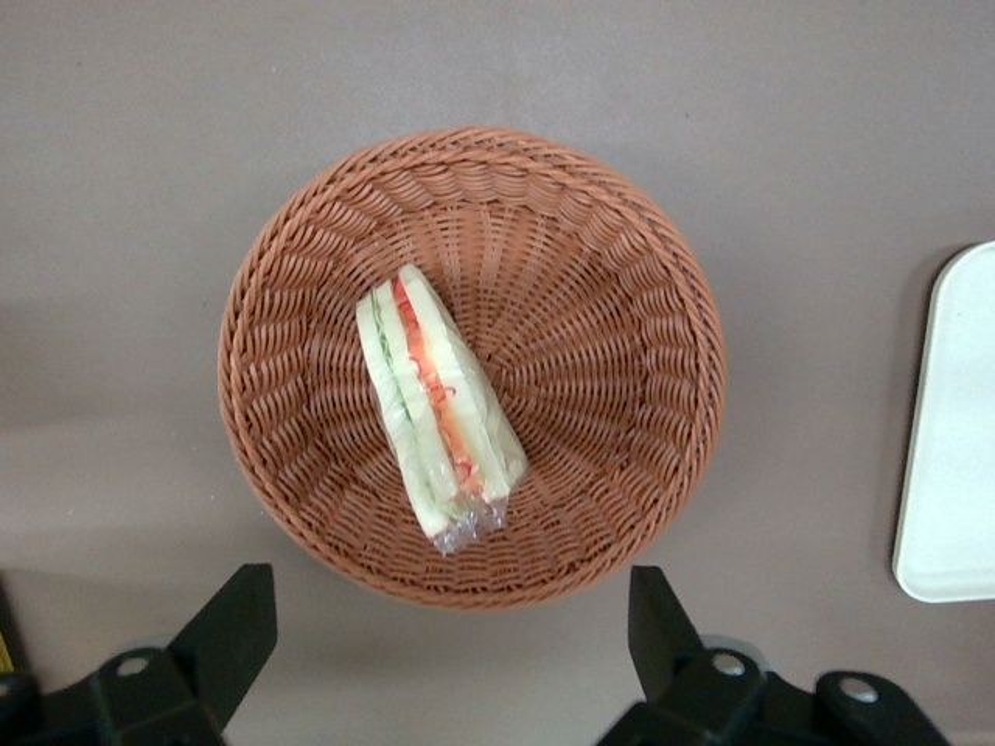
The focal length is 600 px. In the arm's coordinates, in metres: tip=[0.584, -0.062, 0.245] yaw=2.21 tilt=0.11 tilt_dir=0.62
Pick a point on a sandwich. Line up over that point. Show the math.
Sandwich: at (437, 397)
Spot straight below the gripper: (476, 405)
Error right in the image ≈ -0.020 m
Error up in the image ≈ 0.002 m
Image right, in the arm's axes = (cos(yaw), sin(yaw)) = (cos(2.21), sin(2.21)) = (-0.597, 0.803)
Image up, in the arm's axes = (-sin(yaw), cos(yaw)) = (-0.803, -0.597)
Move = error right × image right + error up × image up = -0.020 × (-0.597, 0.803) + 0.002 × (-0.803, -0.597) = (0.010, -0.017) m
New position = tip + move = (0.584, -0.062) + (0.010, -0.017) = (0.594, -0.079) m
Length of the move = √(0.010² + (-0.017)²) = 0.01972 m
Already lined up (within 0.02 m)? 0.01972 < 0.02, so yes
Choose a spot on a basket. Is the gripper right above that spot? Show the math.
Basket: at (622, 358)
Spot straight below the gripper: (476, 405)
Error right in the image ≈ 0.090 m
Error up in the image ≈ 0.004 m
Image right, in the arm's axes = (cos(yaw), sin(yaw)) = (cos(2.21), sin(2.21)) = (-0.597, 0.803)
Image up, in the arm's axes = (-sin(yaw), cos(yaw)) = (-0.803, -0.597)
Move = error right × image right + error up × image up = 0.090 × (-0.597, 0.803) + 0.004 × (-0.803, -0.597) = (-0.057, 0.070) m
New position = tip + move = (0.584, -0.062) + (-0.057, 0.070) = (0.527, 0.008) m
Length of the move = √((-0.057)² + 0.070²) = 0.090 m
Lined up (within 0.02 m)? 0.090 ≥ 0.02, so no
